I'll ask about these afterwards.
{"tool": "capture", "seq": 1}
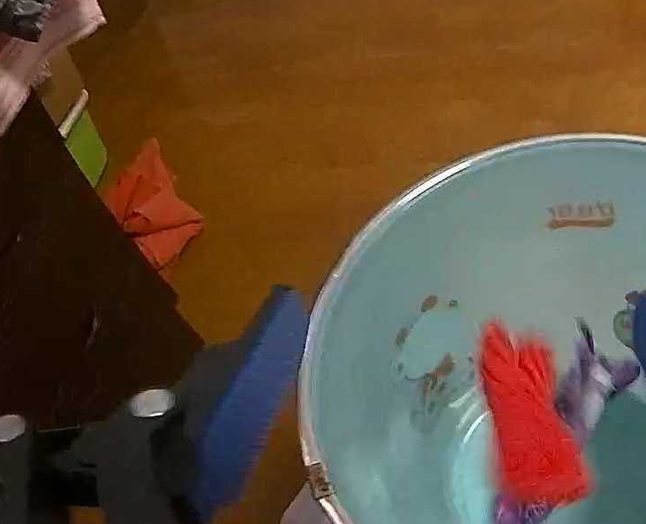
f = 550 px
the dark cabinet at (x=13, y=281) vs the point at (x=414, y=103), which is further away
The point at (x=414, y=103)
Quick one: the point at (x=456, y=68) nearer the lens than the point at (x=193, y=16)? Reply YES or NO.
YES
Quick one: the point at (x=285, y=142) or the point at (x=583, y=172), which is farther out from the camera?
The point at (x=285, y=142)
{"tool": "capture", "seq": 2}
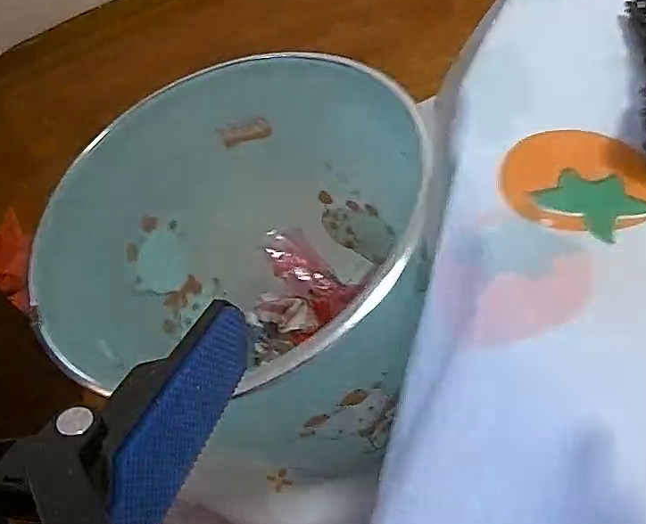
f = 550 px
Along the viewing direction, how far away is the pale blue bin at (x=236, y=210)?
0.40 m
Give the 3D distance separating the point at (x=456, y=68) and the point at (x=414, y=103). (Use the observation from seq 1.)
0.16 m
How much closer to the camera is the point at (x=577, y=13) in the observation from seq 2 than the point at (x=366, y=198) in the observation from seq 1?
0.85 m
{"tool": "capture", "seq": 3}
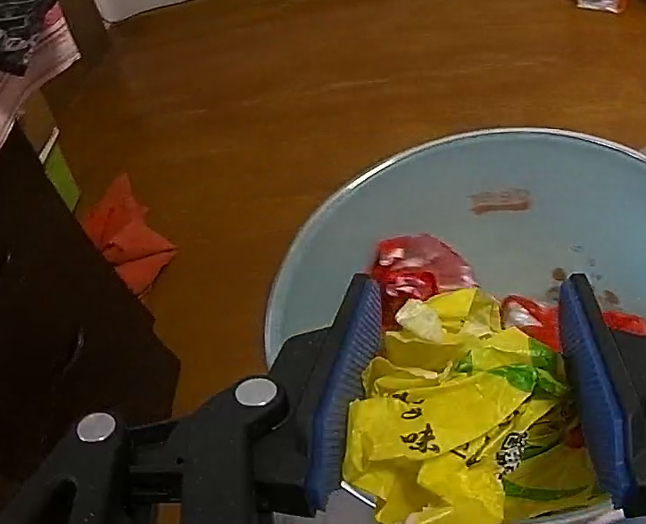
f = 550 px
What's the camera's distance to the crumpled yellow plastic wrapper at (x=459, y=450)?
0.08 m
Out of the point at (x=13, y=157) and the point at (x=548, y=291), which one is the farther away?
The point at (x=13, y=157)
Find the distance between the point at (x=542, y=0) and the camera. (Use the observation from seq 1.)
1.34 m
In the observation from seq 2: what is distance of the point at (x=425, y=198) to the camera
0.22 m
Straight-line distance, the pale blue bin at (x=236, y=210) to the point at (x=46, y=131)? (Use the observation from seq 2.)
1.47 m
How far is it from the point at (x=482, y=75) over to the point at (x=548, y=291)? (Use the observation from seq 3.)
1.11 m
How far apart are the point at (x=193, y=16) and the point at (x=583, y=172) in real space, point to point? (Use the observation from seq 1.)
1.88 m
